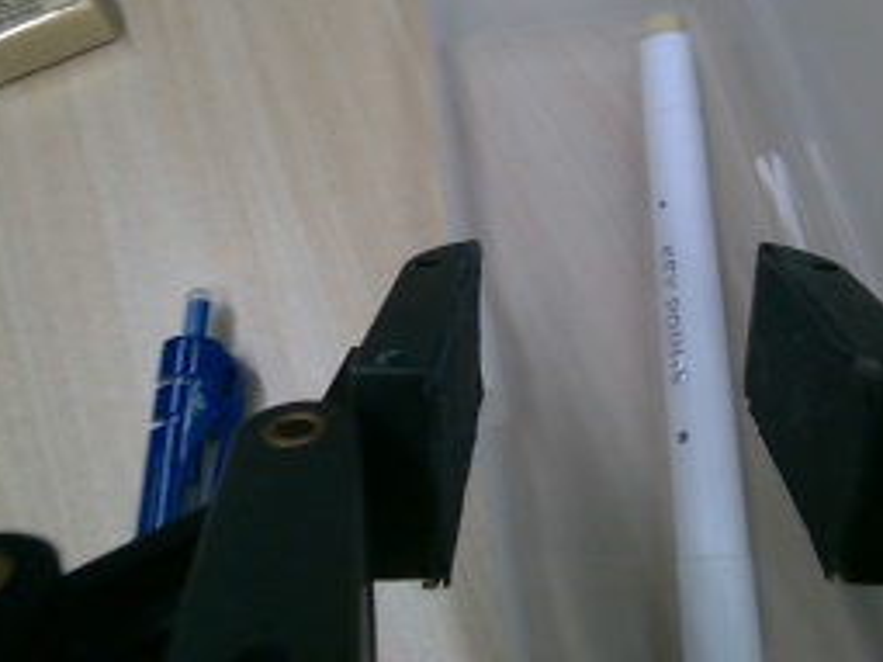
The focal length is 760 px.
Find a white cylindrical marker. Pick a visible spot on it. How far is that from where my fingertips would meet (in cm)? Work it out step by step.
Where the fingertips would meet: at (602, 289), depth ≈ 11.2 cm
White cylindrical marker: at (715, 590), depth ≈ 12.3 cm
Forward = object depth - fingertip depth = 12.3 - 11.2 = 1.1 cm
Right of the fingertips ≈ 1.9 cm
Down from the fingertips ≈ 5.0 cm
Total distance = √(forward² + right² + down²) = √(1.1² + 1.9² + 5.0²) = 5.5 cm
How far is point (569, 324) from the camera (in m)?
0.16
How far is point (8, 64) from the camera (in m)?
0.18
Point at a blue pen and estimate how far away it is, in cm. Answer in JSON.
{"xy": [199, 379], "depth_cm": 14.2}
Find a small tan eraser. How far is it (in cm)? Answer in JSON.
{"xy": [32, 15], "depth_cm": 17.7}
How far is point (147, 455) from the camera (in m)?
0.14
